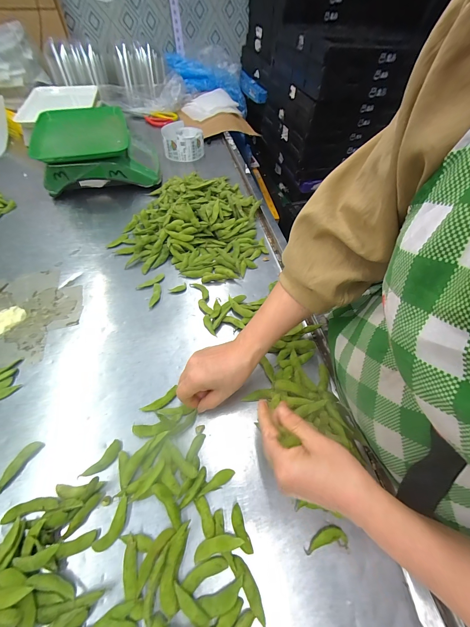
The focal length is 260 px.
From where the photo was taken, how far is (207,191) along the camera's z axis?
62.4 cm

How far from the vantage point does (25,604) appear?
25.5 centimetres

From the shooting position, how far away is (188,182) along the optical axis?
649 mm

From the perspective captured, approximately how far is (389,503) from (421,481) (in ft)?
0.156

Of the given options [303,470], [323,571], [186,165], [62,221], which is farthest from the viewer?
[186,165]

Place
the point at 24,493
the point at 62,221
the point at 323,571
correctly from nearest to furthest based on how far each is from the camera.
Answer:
the point at 323,571 < the point at 24,493 < the point at 62,221

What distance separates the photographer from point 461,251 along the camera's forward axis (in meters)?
0.149

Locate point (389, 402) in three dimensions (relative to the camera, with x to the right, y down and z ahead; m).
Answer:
(0.154, 0.088, 0.260)

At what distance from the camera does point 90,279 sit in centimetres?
52.8

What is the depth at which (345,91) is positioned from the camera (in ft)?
2.568

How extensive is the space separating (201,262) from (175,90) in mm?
842

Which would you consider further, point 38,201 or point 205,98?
point 205,98

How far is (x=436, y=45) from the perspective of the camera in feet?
0.573

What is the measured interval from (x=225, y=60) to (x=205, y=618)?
1633 mm

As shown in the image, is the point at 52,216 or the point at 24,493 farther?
the point at 52,216

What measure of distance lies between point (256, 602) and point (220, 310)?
1.213ft

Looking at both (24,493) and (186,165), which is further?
(186,165)

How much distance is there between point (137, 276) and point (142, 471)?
0.360 m

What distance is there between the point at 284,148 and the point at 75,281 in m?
0.915

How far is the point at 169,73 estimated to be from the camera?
0.974 metres

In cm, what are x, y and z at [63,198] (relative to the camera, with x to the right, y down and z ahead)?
(-45.2, -30.2, 68.9)

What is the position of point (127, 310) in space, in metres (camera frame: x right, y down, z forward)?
(-0.200, -0.006, 0.489)

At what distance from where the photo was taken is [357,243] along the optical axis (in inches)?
11.52
